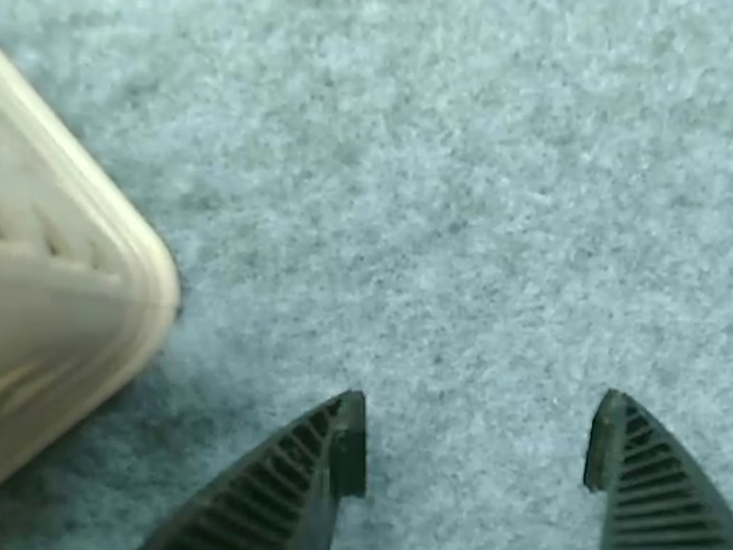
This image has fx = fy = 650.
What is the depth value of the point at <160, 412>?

5.0 in.

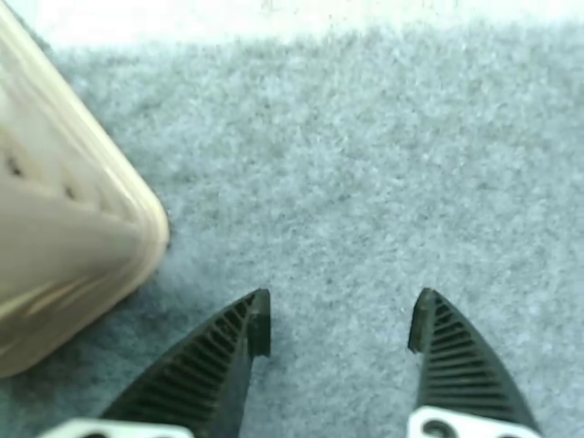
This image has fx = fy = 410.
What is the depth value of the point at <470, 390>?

3.3 in.

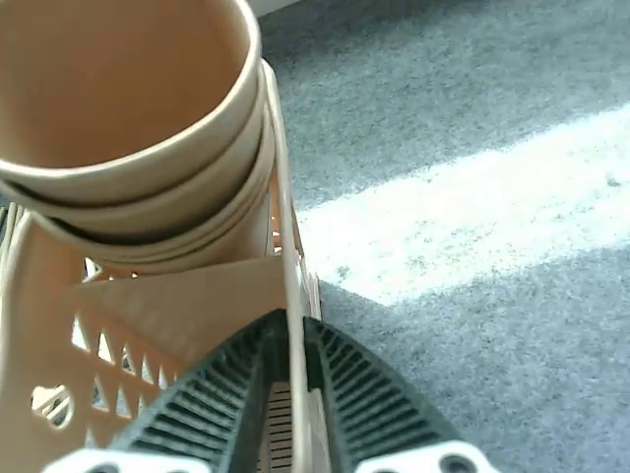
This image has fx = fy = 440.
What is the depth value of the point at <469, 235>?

10.2 in.

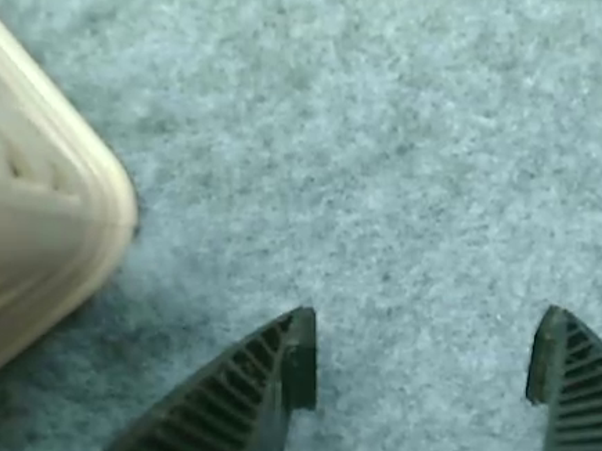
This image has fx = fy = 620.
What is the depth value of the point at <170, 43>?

5.2 in.

